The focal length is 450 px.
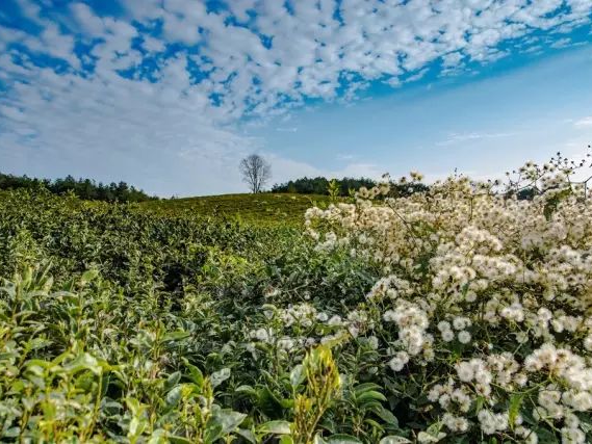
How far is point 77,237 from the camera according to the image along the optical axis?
8355 mm

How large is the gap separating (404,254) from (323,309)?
4.31ft

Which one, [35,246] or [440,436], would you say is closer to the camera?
[440,436]

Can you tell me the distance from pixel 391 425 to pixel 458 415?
46 cm

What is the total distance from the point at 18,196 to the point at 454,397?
12.3 m

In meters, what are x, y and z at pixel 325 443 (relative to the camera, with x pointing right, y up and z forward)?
(0.15, -1.15, 2.36)

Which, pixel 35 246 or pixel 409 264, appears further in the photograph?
pixel 35 246

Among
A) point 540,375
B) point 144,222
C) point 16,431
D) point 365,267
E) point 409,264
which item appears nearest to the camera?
point 16,431

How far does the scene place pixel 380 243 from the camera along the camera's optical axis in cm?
594

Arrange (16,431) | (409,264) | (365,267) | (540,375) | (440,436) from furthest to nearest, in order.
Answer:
1. (365,267)
2. (409,264)
3. (540,375)
4. (440,436)
5. (16,431)

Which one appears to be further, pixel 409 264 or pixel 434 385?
pixel 409 264

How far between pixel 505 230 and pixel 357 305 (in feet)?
6.25

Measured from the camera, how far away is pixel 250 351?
148 inches

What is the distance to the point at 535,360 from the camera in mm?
2848

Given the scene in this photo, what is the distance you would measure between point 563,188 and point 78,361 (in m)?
5.73

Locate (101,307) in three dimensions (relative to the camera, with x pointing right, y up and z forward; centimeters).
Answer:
(-159, -70, 376)

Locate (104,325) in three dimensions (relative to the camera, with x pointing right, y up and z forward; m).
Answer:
(-1.43, -0.78, 3.43)

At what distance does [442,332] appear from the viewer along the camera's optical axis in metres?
3.41

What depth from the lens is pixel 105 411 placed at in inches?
95.4

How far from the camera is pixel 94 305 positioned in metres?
3.71

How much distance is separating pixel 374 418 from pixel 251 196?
1791 inches

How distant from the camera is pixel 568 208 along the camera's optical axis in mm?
5186

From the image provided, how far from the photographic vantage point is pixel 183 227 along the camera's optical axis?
12.0 meters
